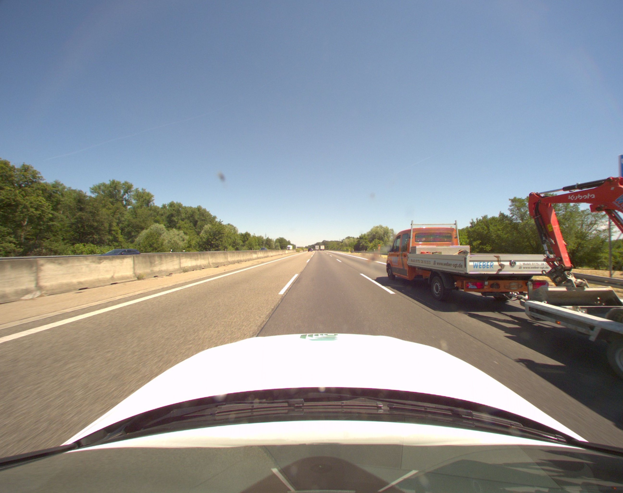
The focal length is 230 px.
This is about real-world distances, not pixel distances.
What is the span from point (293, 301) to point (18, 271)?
26.2 ft

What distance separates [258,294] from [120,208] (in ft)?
295

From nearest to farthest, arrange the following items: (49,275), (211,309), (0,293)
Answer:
(211,309), (0,293), (49,275)

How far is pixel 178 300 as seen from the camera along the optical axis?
22.8ft

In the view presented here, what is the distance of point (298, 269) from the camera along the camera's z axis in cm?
1577

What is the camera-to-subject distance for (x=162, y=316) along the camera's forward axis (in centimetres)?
521

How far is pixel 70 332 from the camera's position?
4228 millimetres

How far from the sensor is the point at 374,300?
663 cm

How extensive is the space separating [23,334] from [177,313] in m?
2.37

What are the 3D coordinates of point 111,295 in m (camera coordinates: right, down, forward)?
(-6.47, 1.58, 7.37)

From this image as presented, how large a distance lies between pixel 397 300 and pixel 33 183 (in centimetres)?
7639

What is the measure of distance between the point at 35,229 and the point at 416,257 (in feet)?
273

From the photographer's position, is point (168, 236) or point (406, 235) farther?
point (168, 236)

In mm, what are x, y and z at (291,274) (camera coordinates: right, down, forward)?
(-1350, 1630, 12990)

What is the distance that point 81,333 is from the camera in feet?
13.9

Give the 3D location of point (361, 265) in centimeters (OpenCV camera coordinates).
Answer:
(384, 167, 1961)

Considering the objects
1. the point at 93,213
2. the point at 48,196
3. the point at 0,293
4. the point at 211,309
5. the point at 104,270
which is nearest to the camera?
the point at 211,309

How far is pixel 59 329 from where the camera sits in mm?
4441

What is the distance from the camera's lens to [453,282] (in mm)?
6063

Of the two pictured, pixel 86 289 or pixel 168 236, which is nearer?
pixel 86 289

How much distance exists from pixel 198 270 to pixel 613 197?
1707cm

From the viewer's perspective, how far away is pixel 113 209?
244 ft

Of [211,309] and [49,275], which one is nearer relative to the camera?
[211,309]
